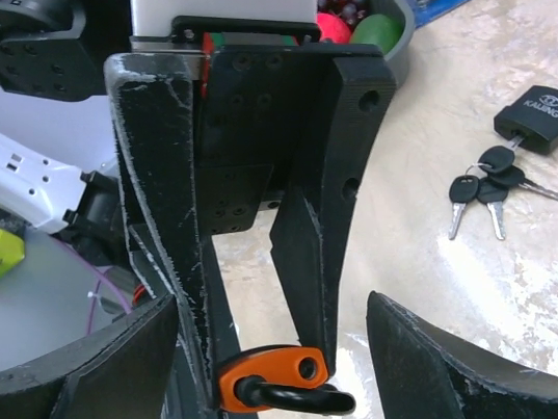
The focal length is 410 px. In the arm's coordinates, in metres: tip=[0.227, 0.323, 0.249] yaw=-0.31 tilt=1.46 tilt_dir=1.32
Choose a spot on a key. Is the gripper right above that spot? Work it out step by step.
Key: pixel (463, 191)
Spot straight below the gripper: (302, 324)
Offset right in the image ≈ 0.083 m
Offset up in the image ≈ 0.180 m
Image right, in the arm's axes = (cos(yaw), sin(yaw)) = (cos(-0.31), sin(-0.31)) = (0.952, -0.305)
Image up, in the arm's axes = (-sin(yaw), cos(yaw)) = (0.305, 0.952)
Move = offset right * image right + offset up * image up = 0.083 * (0.952, -0.305) + 0.180 * (0.305, 0.952) = (0.134, 0.146) m
Goal = tip + move = (0.227, 0.323) + (0.134, 0.146) = (0.361, 0.469) m
Length of the move = sqrt(0.134^2 + 0.146^2) = 0.198 m
Lined up (within 0.02 m)? 0.198 >= 0.02, so no
